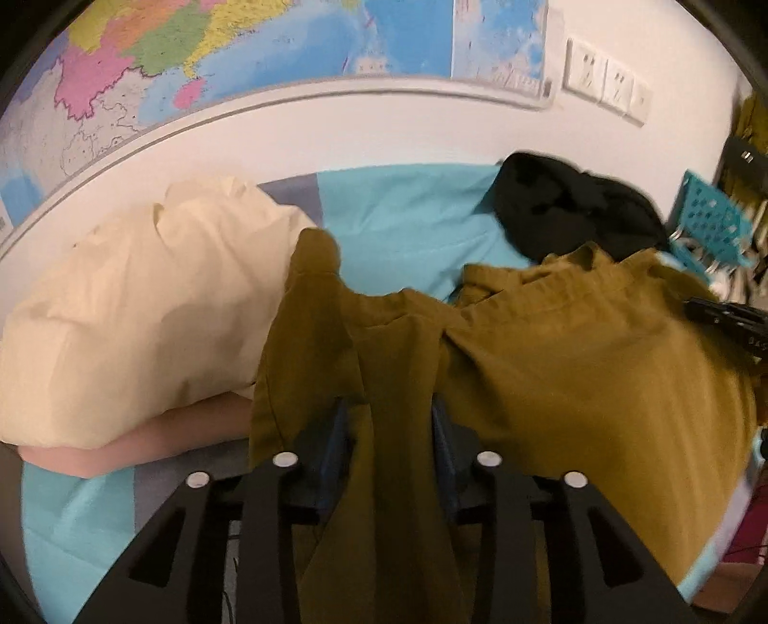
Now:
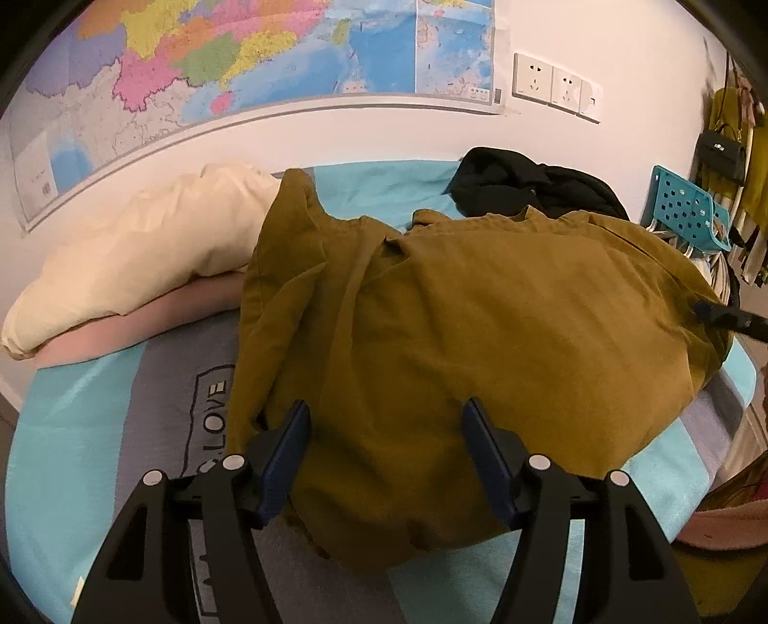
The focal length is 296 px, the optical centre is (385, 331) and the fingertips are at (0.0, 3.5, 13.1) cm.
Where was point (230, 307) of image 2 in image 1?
[234, 437]
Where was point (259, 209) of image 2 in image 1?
[247, 286]
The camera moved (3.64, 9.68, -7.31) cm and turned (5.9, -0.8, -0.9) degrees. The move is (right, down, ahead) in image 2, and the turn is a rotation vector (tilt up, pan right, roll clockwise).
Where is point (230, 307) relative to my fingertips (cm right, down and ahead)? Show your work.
Same point in image 1: (234, 437)
Lens distortion: too large to triangulate
Depth by eye ≈ 21.8 cm
Right of the camera ≈ -12.7 cm
Down from the camera ≈ -1.9 cm
From the fingertips = (right, down, depth) − fingertips = (-12.7, -1.9, 21.8) − (0.0, 3.5, 13.1) = (-12.7, -5.4, 8.7) cm
Would the fingertips close on that exact spot? no
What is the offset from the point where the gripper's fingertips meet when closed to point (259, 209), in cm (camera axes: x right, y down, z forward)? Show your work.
Same point in image 1: (247, 286)
Lens distortion: too large to triangulate
Depth by eye ≈ 22.6 cm
Right of the camera ≈ -10.9 cm
Down from the camera ≈ -10.6 cm
From the fingertips = (right, down, depth) − fingertips = (-10.9, -10.6, 22.6) − (0.0, 3.5, 13.1) = (-10.9, -14.1, 9.5) cm
Would the fingertips close on that exact spot? no
